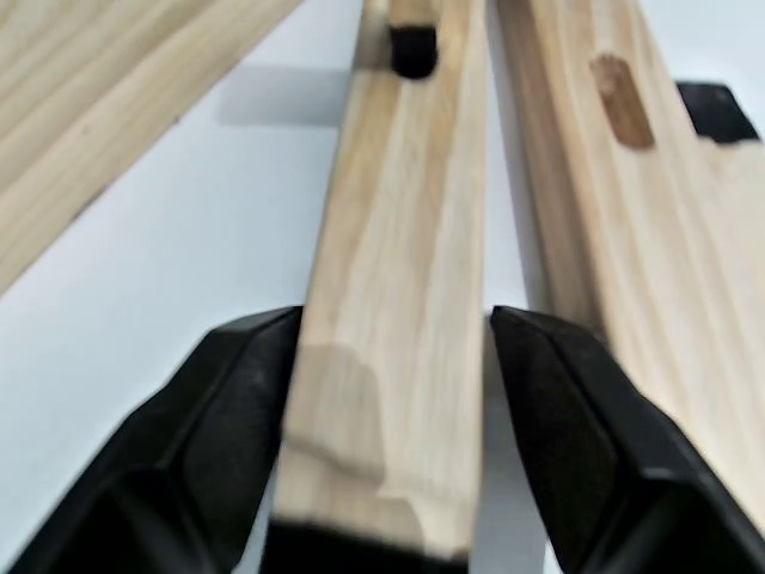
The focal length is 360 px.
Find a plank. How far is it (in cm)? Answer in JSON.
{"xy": [380, 455], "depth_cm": 6.6}
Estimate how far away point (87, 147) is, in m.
0.114
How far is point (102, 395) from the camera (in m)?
0.093
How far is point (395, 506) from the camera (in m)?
0.063
